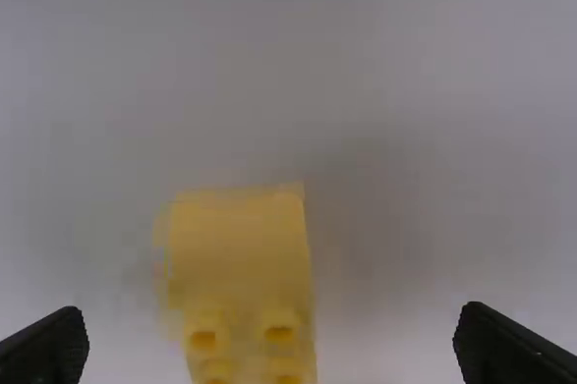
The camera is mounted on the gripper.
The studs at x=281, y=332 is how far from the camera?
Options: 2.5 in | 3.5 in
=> 3.5 in
